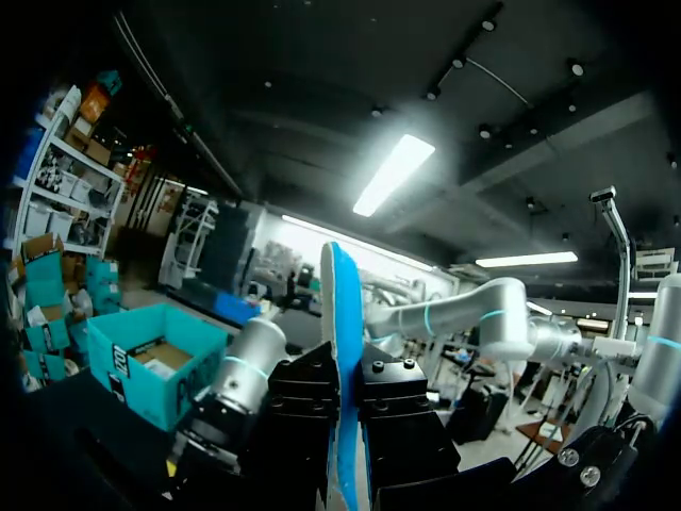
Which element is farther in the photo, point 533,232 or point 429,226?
point 429,226

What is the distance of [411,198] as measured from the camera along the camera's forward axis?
131.88 inches

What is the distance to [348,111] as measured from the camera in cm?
210.0

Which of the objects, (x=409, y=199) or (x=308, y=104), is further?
(x=409, y=199)

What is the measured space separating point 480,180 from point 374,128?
1329mm

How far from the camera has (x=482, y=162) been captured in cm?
191.4

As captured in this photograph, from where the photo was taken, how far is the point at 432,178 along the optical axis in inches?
106.73

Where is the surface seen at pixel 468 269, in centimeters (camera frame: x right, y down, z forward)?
(271.1, 17.8, 448.1)

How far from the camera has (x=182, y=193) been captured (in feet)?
10.701

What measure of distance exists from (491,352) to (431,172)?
107.76 inches

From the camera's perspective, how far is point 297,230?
4.733m

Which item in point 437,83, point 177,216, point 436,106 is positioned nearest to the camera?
point 437,83

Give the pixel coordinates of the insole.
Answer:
(341, 309)

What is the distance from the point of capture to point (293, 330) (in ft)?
5.583

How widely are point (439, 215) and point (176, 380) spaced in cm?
379.8

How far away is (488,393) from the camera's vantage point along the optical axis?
1.484m

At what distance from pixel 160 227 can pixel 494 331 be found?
4.745m

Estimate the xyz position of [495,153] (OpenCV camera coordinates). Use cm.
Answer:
(149.3, -108.4, 170.4)
